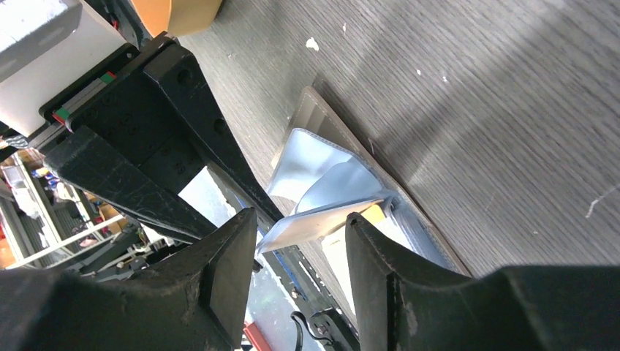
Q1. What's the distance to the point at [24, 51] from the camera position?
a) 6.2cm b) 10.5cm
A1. b)

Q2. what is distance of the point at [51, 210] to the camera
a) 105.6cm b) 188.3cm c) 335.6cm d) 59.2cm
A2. c)

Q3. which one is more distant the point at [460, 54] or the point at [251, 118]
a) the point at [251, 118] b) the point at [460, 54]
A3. a)

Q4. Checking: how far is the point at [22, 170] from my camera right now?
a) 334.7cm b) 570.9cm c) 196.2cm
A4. a)

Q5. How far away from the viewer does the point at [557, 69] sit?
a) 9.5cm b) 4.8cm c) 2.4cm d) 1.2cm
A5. a)

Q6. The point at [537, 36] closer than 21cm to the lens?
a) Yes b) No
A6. a)

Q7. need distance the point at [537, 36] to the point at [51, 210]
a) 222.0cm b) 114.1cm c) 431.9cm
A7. c)

